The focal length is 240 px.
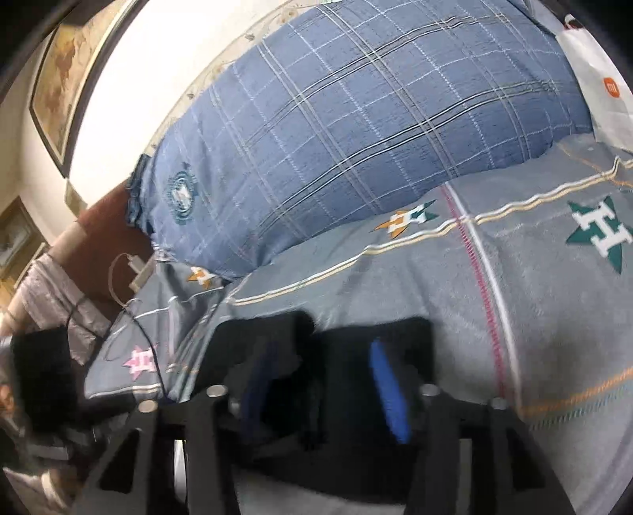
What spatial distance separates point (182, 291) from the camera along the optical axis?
55.7cm

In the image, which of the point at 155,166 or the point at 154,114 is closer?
the point at 155,166

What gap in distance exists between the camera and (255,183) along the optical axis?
454 millimetres

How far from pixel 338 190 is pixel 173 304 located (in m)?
0.46

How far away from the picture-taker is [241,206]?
1.609 ft

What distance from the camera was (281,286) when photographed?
1.283 feet

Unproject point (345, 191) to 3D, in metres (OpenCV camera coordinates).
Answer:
(0.048, -0.154, 0.410)

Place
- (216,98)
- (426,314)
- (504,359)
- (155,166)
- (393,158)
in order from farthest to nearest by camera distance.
(155,166) → (216,98) → (393,158) → (426,314) → (504,359)

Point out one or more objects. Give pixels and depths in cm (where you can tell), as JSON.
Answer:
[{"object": "big blue plaid pillow", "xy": [356, 119], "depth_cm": 33.7}, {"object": "wooden headboard", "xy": [103, 230]}, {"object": "pants", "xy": [348, 349]}]

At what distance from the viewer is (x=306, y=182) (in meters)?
0.42

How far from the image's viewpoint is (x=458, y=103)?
0.849 feet

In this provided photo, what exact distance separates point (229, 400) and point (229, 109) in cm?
53.9

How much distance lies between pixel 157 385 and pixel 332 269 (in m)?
0.43

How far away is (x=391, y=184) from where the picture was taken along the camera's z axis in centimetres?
38.1

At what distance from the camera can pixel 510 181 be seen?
0.761 feet

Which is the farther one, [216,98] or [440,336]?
[216,98]

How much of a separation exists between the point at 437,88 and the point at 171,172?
64.1 cm

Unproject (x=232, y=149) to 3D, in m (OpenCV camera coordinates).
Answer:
(-0.180, -0.272, 0.438)
